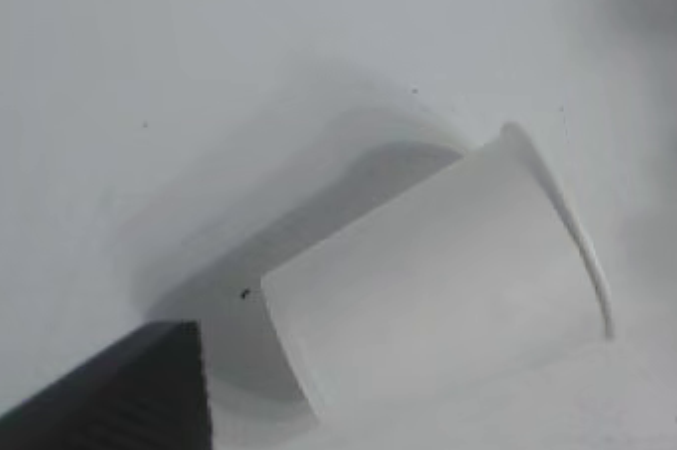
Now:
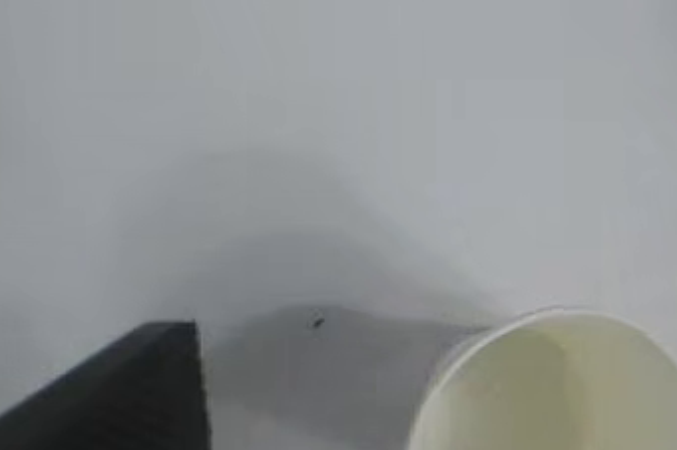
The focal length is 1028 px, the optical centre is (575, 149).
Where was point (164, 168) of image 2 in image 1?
[76, 136]
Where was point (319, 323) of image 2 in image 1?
[245, 293]
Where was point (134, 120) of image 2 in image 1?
[44, 88]
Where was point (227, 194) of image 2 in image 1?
[143, 162]
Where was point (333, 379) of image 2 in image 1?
[255, 347]
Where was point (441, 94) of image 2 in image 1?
[360, 62]
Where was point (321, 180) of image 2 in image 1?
[239, 148]
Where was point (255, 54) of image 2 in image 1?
[170, 23]
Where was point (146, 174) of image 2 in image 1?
[57, 142]
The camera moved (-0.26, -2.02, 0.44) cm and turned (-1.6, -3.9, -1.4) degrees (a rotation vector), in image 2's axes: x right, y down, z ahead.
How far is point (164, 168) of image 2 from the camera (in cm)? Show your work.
In image 1: (76, 136)
Lens distortion: small
Corrected for the turn = (76, 136) rotated by (1.6, 3.9, 1.4) degrees = (160, 97)
Shift in y = 97 - 168 = -71 px
Pixels from centre = 97 - 149 = -52 px
Depth = (focal length * move down - pixels from centre * move ahead) / shift = (1028 * (-2.02) - (-52) * 0.44) / (-71) = (-2076.56 - (-22.88)) / (-71) = -2053.68 / (-71) = 28.9 cm
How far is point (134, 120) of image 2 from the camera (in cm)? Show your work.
In image 1: (44, 88)
Lens distortion: small
Corrected for the turn = (44, 88) rotated by (1.6, 3.9, 1.4) degrees = (131, 50)
Shift in y = 50 - 120 = -70 px
Pixels from centre = 50 - 149 = -99 px
Depth = (focal length * move down - pixels from centre * move ahead) / shift = (1028 * (-2.02) - (-99) * 0.44) / (-70) = (-2076.56 - (-43.56)) / (-70) = -2033 / (-70) = 29.0 cm
